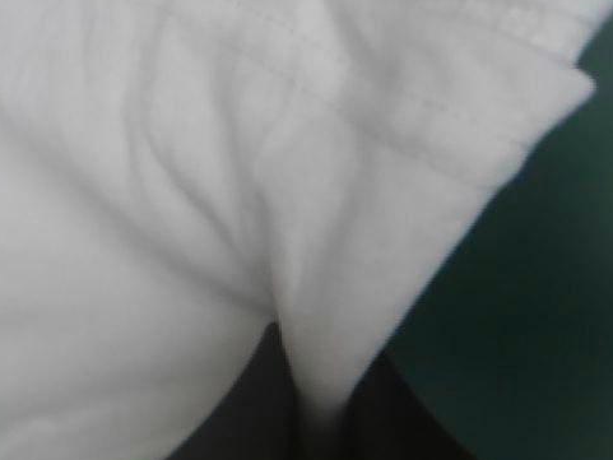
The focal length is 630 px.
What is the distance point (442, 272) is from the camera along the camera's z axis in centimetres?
15.2

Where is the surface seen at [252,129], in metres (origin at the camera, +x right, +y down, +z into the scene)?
(-0.012, -0.022, 0.135)

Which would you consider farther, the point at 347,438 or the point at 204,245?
the point at 204,245

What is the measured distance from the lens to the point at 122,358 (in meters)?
0.15

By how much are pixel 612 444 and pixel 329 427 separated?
0.264 feet

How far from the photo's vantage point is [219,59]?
5.55 inches

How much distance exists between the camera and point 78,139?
155 millimetres

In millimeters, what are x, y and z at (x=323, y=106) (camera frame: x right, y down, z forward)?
(3, -26, 130)

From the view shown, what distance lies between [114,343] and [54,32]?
7.9 centimetres

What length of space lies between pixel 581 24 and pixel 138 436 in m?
0.13

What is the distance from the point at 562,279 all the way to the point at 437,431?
75 mm

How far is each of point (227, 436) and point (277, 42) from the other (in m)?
0.09

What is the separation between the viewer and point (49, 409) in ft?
0.51

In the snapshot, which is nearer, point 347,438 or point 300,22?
point 347,438

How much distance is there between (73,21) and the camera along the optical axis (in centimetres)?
15.8

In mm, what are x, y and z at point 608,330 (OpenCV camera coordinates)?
(68, 23, 143)

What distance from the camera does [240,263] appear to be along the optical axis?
0.14m

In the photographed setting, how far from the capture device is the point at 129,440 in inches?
5.93

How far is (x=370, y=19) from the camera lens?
0.428ft

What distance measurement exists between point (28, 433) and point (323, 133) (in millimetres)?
103
